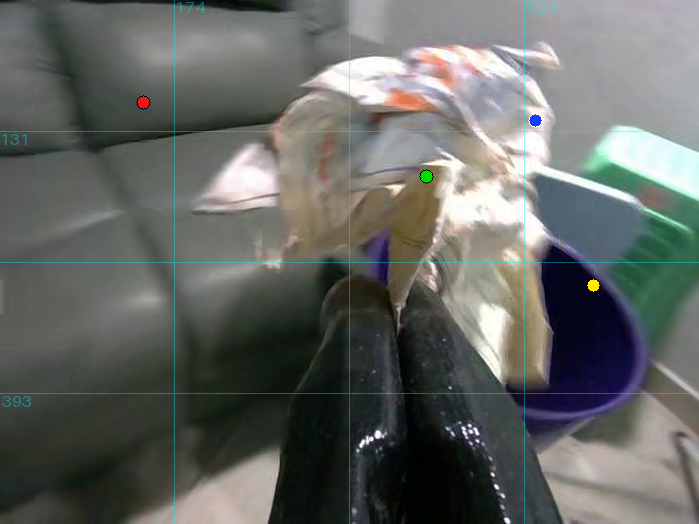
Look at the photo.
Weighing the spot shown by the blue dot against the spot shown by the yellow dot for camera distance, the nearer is the spot shown by the blue dot.
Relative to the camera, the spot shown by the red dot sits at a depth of 87.3 cm.
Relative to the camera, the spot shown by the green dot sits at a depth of 10.6 cm.
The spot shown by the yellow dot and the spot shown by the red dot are 85.2 cm apart.
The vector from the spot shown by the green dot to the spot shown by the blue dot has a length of 6.1 cm.
